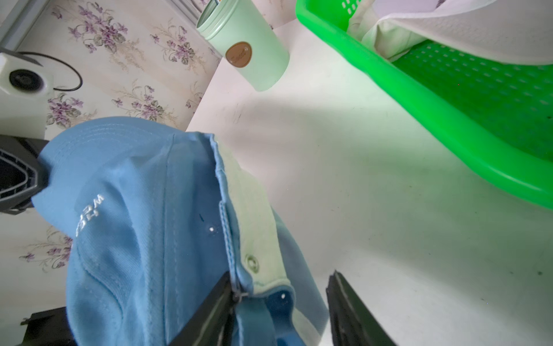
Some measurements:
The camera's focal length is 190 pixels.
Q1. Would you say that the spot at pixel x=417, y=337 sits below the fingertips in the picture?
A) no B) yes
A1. B)

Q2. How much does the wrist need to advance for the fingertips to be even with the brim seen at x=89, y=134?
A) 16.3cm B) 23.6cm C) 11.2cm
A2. C)

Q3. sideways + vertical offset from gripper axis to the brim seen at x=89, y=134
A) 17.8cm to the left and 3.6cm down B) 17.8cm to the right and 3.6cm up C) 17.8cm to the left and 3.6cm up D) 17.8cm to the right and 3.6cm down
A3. C)

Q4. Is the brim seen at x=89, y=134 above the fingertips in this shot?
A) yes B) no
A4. A)

